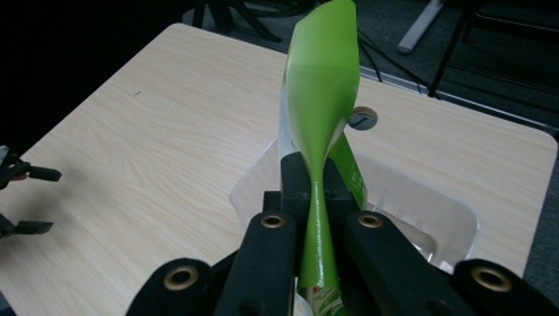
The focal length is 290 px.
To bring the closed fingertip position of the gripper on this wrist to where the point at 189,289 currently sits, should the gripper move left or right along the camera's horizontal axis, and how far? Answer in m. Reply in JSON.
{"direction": "left", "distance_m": 0.026}

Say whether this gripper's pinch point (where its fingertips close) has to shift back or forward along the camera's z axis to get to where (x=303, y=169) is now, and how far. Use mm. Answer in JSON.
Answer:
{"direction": "back", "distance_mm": 18}

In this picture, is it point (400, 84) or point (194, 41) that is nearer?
point (194, 41)

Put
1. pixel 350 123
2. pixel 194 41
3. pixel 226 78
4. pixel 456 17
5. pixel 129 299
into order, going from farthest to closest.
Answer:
pixel 456 17 > pixel 194 41 > pixel 226 78 > pixel 350 123 > pixel 129 299

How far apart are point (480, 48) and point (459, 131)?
120.3cm

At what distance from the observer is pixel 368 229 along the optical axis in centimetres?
6.8

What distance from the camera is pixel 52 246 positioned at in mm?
450

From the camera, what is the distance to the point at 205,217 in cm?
42.7

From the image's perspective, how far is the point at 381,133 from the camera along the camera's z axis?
447 millimetres

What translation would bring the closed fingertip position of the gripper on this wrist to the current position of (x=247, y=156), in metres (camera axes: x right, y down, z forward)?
(-0.060, -0.013, 0.358)

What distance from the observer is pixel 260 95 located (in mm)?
534

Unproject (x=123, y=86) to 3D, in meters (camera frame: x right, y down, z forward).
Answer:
(-0.341, -0.160, 0.626)

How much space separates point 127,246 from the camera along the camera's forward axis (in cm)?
42.6

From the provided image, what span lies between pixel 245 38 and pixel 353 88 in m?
1.730

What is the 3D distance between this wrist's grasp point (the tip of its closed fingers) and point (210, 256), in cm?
32.6

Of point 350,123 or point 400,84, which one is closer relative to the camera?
point 350,123

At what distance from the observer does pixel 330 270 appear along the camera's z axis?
0.231 feet

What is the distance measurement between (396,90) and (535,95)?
1059 millimetres

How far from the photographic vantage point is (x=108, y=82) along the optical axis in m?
0.643

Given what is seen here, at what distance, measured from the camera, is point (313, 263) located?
0.072m

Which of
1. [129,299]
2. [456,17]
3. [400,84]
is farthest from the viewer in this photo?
[456,17]

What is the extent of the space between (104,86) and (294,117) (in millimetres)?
684

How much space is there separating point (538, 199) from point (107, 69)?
1.309 meters

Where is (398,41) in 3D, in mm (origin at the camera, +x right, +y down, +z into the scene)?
(618, -603, 1460)

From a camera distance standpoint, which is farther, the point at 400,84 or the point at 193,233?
the point at 400,84

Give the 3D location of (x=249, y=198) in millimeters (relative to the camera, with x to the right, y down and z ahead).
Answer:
(-36, 50, 366)

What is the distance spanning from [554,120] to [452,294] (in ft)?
4.714
